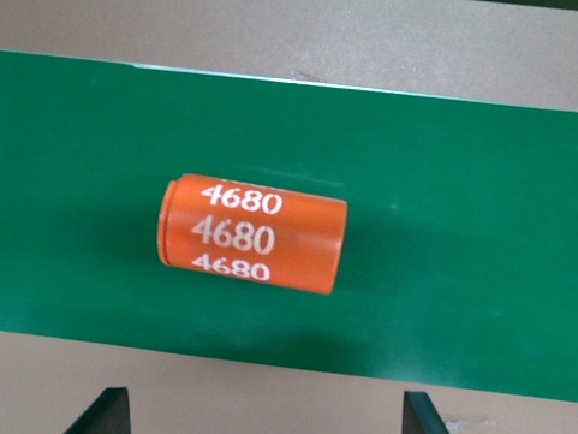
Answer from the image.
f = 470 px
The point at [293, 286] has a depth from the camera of 7.8 inches.
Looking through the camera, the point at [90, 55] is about 11.9 inches away.
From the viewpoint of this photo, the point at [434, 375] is 9.5 inches away.
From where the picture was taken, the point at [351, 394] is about 12.8 inches away.
